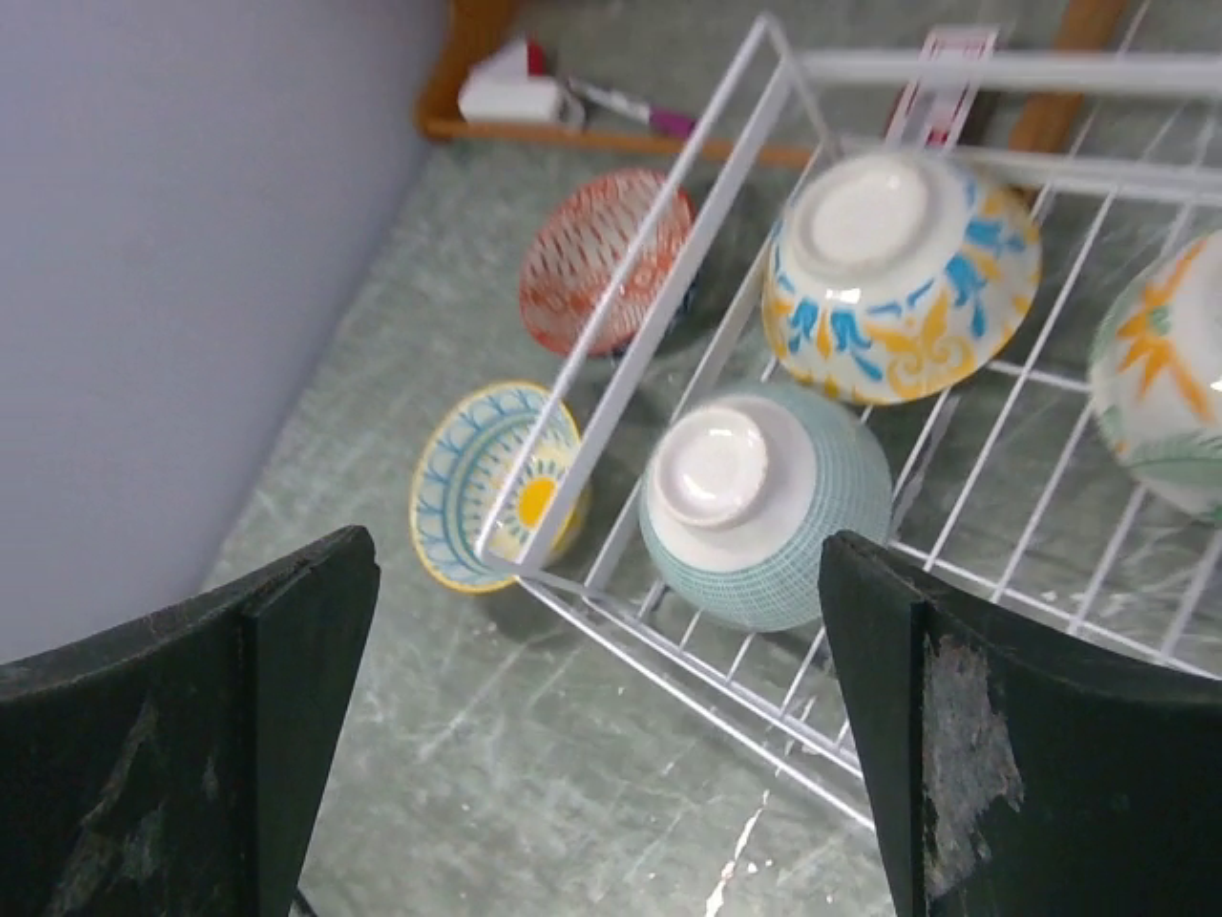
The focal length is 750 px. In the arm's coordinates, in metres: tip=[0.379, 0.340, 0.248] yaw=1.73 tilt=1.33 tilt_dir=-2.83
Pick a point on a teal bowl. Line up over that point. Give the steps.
Teal bowl: pixel (764, 507)
Where the gripper would land: (898, 668)
Error right in the image: about -0.020 m
Error up in the image: about 0.051 m
Image right, in the arm's axes = (cos(yaw), sin(yaw)) = (cos(1.73), sin(1.73)) = (-0.159, 0.987)
Image up, in the arm's axes = (-sin(yaw), cos(yaw)) = (-0.987, -0.159)
Move = error right * image right + error up * image up = -0.020 * (-0.159, 0.987) + 0.051 * (-0.987, -0.159) = (-0.047, -0.028) m
New position = tip + move = (0.379, 0.340) + (-0.047, -0.028) = (0.332, 0.312) m
Distance to move = sqrt((-0.047)^2 + (-0.028)^2) = 0.055 m
Lined up already (within 0.02 m)? 0.055 >= 0.02, so no
